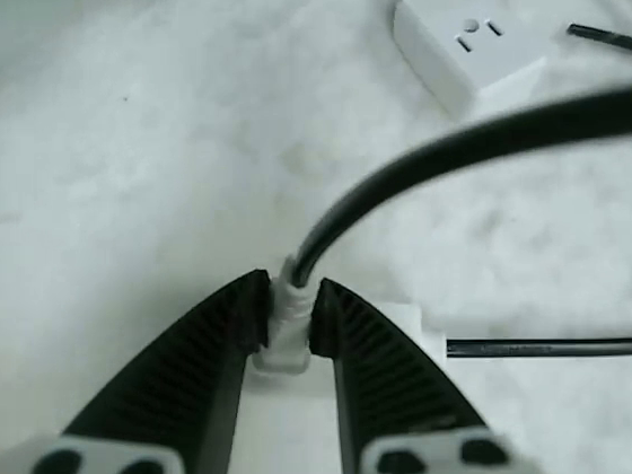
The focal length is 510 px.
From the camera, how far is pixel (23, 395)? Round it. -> 0.15 m
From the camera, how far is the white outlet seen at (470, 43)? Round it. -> 0.16 m
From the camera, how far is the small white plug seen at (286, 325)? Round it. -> 0.13 m
